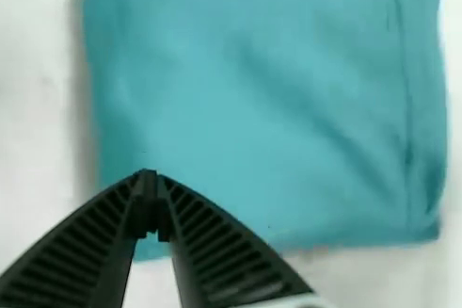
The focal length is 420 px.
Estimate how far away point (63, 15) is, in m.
0.21
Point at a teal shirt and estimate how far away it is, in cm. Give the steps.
Pixel: (262, 85)
Edge pixels: (90, 101), (444, 79)
Apparent size = sqrt((444 - 90)**2 + (101 - 79)**2) = 355 px
Actual size ~ 18.7 cm
Depth = focal length * actual size / apparent size = 420 * 18.7 / 355 = 22.1 cm
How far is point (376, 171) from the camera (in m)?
0.22
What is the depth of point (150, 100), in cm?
20.9
